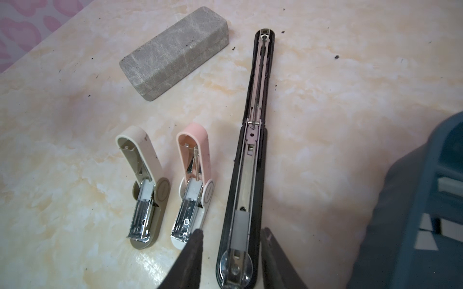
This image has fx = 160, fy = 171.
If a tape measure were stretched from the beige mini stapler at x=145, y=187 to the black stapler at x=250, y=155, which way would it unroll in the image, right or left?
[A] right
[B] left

A

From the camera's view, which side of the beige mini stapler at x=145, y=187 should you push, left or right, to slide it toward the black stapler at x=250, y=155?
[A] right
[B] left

B

